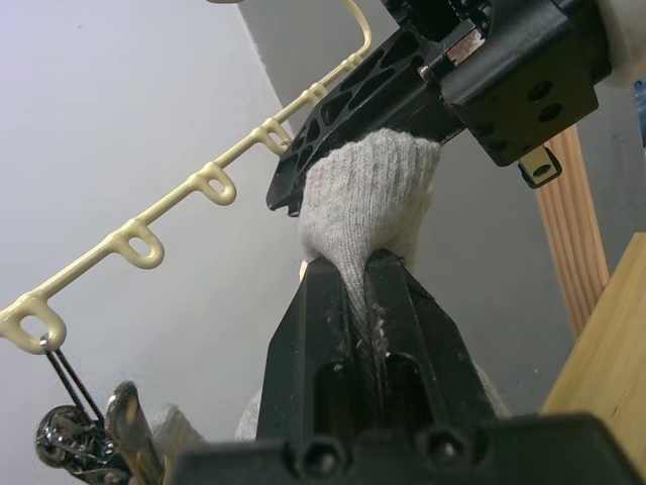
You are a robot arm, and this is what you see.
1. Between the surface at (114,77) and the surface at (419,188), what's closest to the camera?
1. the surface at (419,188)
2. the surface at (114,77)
1
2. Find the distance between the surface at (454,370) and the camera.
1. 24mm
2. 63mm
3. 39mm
2
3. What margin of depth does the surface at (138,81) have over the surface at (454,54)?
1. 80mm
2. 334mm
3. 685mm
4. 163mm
3
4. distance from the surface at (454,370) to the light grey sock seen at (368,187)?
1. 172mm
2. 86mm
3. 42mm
3
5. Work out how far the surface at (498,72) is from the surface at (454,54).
14mm
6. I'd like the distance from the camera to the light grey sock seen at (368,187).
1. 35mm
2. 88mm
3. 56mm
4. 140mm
2
